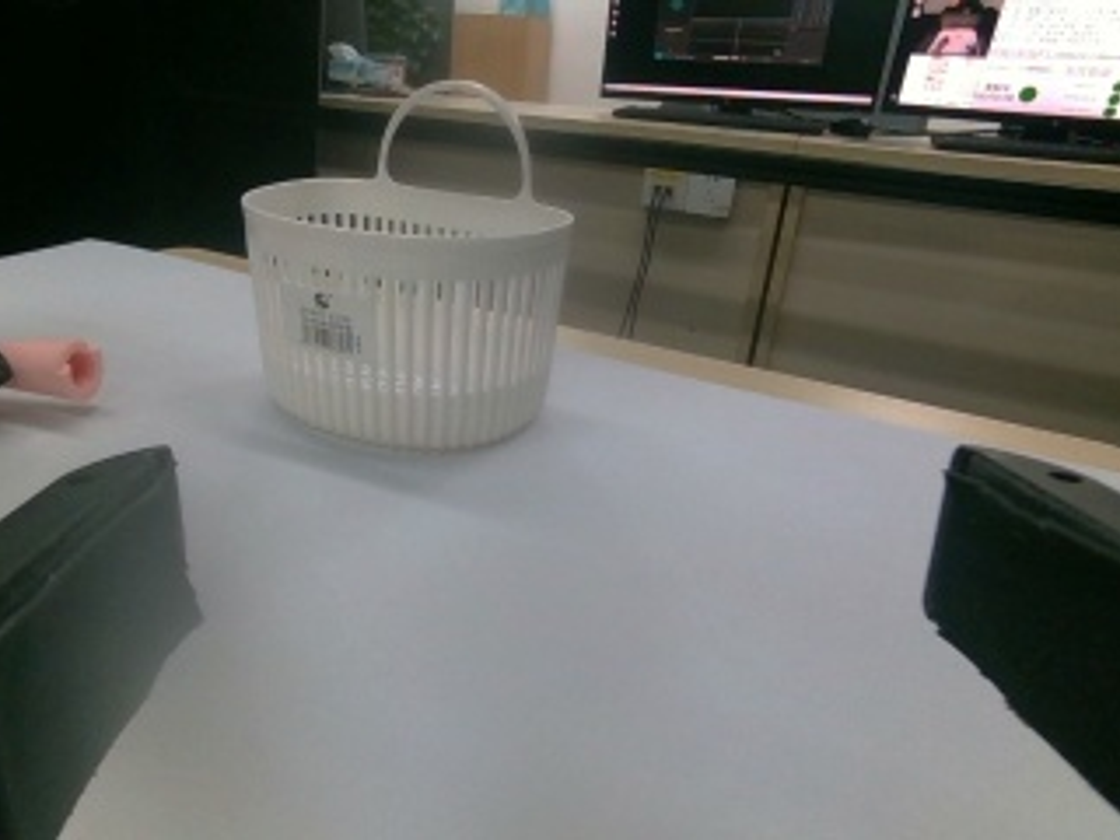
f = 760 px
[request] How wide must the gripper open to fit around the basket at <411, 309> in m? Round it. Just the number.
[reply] 0.15
